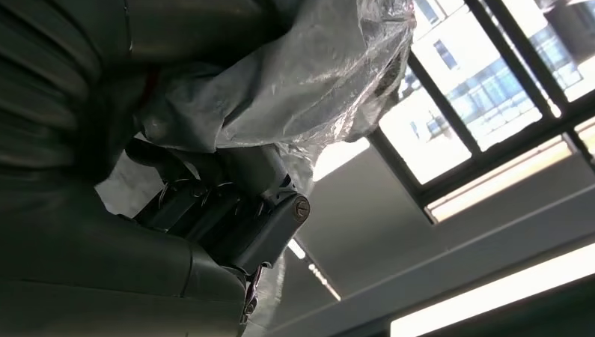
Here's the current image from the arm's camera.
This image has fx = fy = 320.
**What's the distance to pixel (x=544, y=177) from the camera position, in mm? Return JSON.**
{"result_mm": 3504}

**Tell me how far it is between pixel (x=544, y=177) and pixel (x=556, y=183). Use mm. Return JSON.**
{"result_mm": 131}

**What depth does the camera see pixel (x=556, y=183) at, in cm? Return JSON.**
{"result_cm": 349.0}

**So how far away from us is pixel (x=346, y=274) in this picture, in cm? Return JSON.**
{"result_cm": 412.9}

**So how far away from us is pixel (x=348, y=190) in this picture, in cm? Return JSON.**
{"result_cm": 390.6}

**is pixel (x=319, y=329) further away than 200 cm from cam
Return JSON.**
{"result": true}

